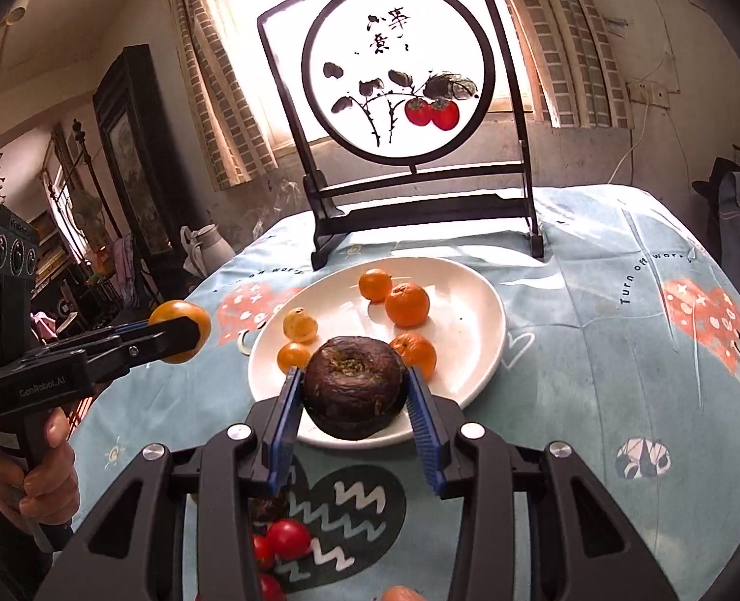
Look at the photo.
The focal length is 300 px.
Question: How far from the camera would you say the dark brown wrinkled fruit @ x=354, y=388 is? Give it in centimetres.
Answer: Maybe 10.3 cm.

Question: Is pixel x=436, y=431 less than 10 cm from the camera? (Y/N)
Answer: Y.

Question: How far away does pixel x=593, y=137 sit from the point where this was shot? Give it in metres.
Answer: Looks like 0.695 m.

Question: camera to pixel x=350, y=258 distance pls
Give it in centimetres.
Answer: Roughly 47.5 cm from the viewpoint.

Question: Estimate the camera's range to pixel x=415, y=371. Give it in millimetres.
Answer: Roughly 111 mm.

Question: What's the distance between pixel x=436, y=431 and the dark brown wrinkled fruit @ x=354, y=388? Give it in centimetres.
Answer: It comes to 3.4 cm.

